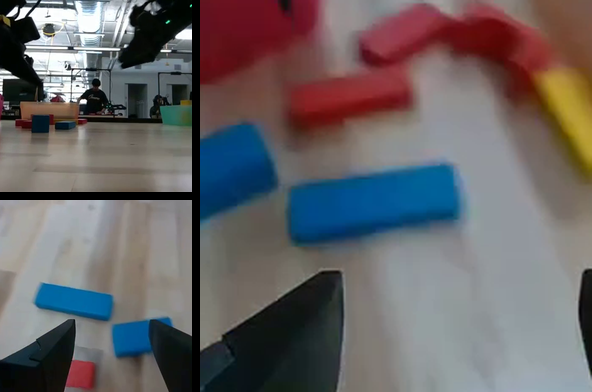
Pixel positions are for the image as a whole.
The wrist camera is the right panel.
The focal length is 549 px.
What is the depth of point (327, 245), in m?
0.29
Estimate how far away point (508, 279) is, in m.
0.28
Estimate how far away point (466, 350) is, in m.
0.26
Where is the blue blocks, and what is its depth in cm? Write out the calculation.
Pixel: (375, 200)
Edges: (288, 217), (458, 191)
Size in pixels = √((458 - 288)² + (217 - 191)²) = 172 px
Physical size ≈ 9.0 cm
Distance = focal length × physical size / size in pixels = 549 × 9.0 / 172 = 28.7 cm
